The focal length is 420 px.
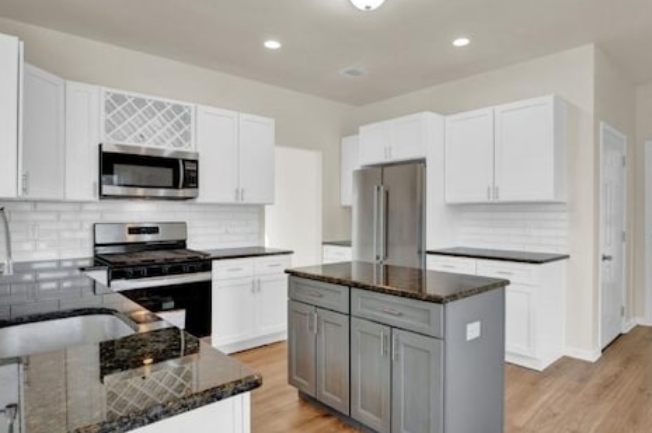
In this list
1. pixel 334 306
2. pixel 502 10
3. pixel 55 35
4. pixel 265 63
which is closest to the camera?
pixel 334 306

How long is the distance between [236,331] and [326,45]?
267 cm

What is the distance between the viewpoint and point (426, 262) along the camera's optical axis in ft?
13.7

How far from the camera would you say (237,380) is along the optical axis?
0.99 metres

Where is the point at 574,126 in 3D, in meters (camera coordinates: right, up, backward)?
(2.26, 0.82, -3.72)

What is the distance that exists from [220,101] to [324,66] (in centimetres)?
116

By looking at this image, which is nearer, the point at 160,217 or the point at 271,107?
the point at 160,217

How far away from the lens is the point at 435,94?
4.90 meters

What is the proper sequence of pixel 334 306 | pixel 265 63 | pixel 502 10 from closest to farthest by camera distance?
pixel 334 306, pixel 502 10, pixel 265 63

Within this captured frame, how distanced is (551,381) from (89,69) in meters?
4.55

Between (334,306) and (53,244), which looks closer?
(334,306)

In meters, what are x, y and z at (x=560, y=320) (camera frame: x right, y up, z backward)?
(2.12, -0.94, -3.70)

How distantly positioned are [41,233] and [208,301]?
1.38 metres

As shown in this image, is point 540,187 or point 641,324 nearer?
point 540,187

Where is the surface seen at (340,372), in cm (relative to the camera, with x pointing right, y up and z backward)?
(9, -93, -253)

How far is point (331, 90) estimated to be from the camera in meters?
5.14

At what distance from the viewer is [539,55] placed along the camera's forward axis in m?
3.85

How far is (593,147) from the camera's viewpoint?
3.61 metres

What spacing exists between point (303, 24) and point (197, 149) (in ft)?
4.85

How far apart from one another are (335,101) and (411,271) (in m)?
3.47

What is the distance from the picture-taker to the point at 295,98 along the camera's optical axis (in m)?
5.21

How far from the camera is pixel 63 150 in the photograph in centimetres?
334

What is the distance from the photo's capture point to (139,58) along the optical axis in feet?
13.2
